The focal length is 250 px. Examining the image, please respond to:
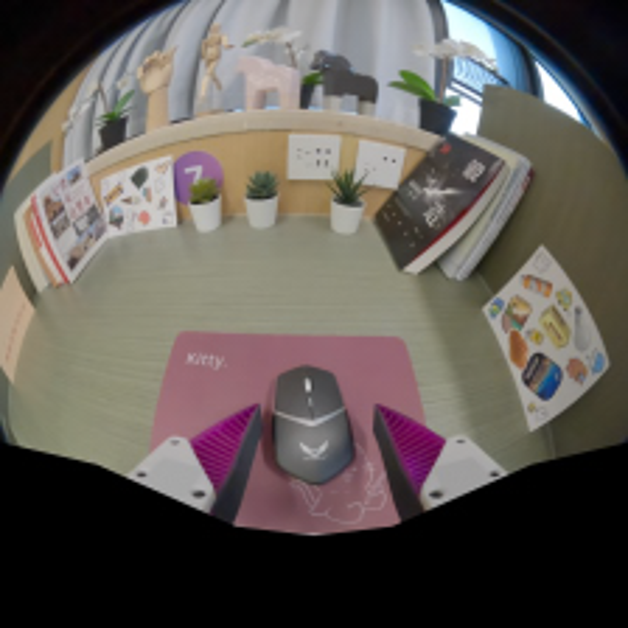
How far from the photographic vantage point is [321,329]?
10.87 inches

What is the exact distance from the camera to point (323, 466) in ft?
0.48

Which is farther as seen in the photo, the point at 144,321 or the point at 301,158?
the point at 301,158

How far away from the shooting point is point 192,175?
365 millimetres

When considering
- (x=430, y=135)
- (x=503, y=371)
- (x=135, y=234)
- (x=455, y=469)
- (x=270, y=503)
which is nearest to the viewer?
(x=455, y=469)

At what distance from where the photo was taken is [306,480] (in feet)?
0.48

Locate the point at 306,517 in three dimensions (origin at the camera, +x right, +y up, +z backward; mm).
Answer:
(-6, -163, -143)

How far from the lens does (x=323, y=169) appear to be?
383 mm

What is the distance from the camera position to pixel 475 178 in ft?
0.81

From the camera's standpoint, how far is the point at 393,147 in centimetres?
35.0

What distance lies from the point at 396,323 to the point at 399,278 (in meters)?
0.09

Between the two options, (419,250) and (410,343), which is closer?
(410,343)

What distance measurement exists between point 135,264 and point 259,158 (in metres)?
0.29

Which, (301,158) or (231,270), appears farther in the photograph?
(301,158)

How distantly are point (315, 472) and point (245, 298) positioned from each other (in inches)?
8.65

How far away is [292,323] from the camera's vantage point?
0.28m

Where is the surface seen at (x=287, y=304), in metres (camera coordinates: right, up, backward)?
(-0.033, 0.011, -0.298)

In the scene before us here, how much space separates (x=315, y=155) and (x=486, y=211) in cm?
29.2

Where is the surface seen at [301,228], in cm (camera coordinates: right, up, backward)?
(-2.3, 15.1, -42.1)

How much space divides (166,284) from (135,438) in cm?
22.1

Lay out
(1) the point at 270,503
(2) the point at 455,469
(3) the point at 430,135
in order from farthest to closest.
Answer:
1. (3) the point at 430,135
2. (1) the point at 270,503
3. (2) the point at 455,469

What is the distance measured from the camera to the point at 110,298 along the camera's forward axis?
0.28 m

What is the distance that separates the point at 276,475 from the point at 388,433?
0.365 ft
